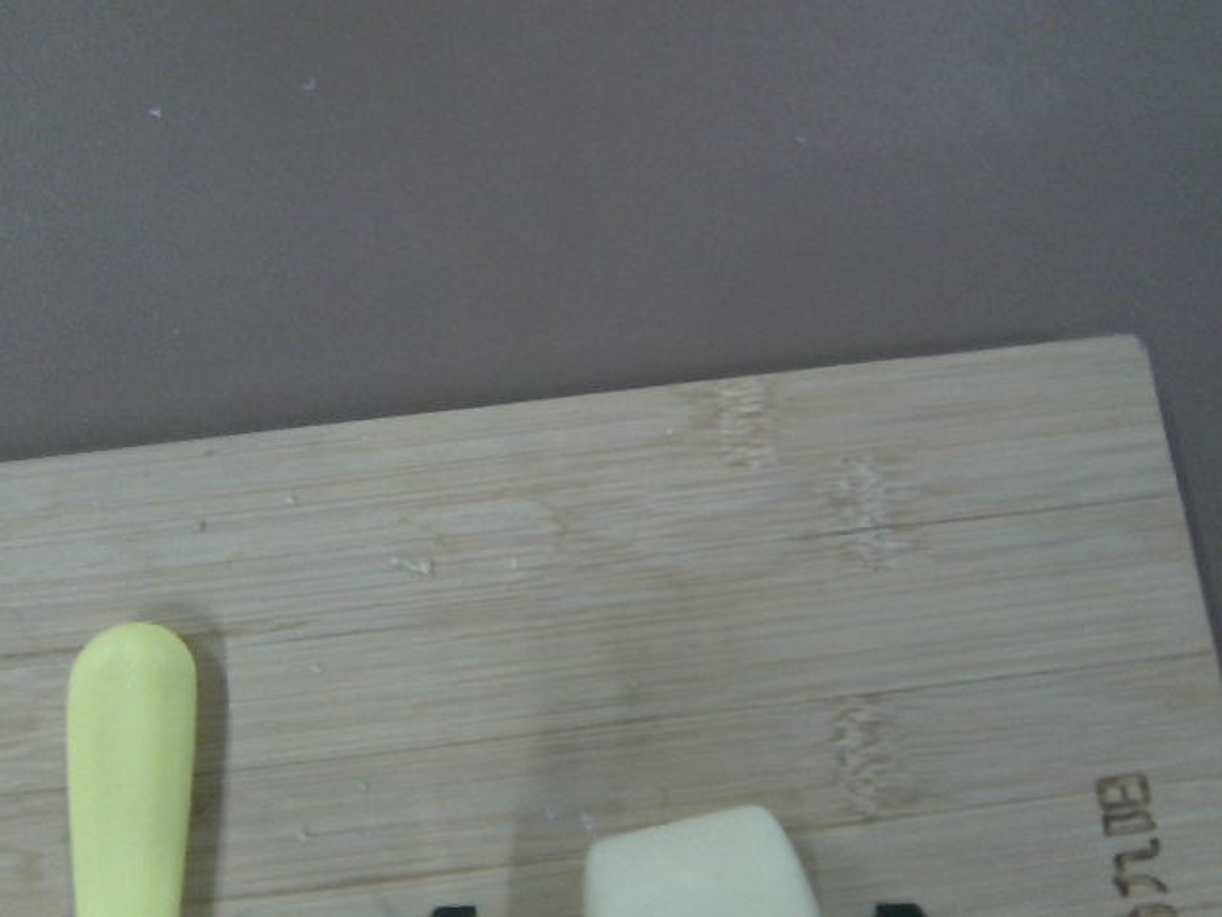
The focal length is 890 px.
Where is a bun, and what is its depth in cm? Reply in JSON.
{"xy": [699, 868], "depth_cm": 15.2}
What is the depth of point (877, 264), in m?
0.199
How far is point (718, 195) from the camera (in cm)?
20.1
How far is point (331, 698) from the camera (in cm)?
16.6
